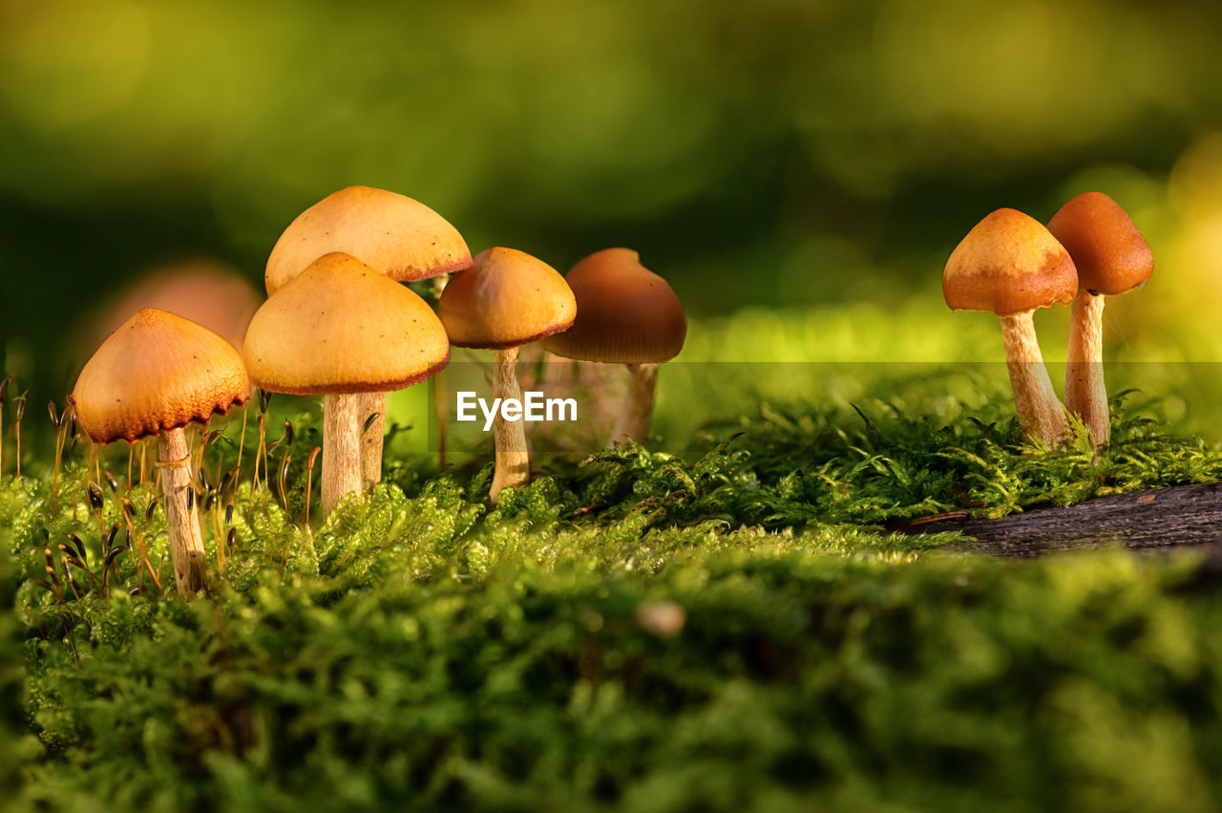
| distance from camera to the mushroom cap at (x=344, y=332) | 14 centimetres |
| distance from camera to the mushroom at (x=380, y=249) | 16 centimetres |
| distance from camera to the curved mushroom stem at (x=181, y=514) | 14 centimetres |
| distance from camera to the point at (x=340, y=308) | 14 centimetres |
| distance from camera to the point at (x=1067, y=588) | 9 centimetres |
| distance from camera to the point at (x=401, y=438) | 22 centimetres |
